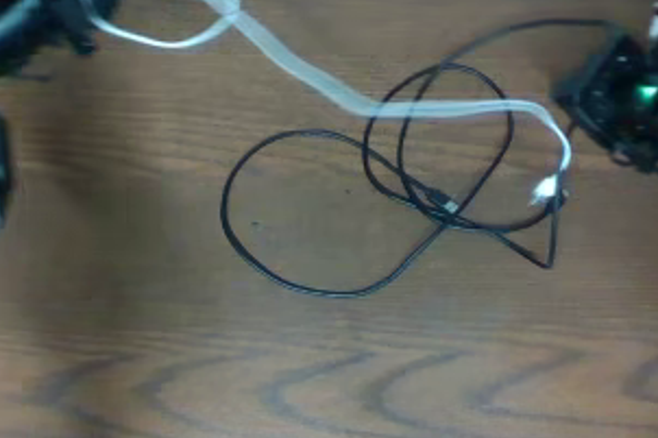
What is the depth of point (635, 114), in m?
0.732
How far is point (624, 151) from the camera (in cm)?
77.8
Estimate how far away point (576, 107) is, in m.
0.756
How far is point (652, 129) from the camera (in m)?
0.718
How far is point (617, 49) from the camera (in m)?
0.748
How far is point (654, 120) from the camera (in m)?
0.714
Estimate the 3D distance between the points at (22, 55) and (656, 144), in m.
0.458
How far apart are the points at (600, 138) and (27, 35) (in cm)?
43.8
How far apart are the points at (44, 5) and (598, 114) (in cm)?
41.3
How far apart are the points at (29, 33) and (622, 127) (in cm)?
43.6
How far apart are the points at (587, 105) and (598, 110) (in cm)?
1.1
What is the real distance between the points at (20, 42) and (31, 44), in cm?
0.9
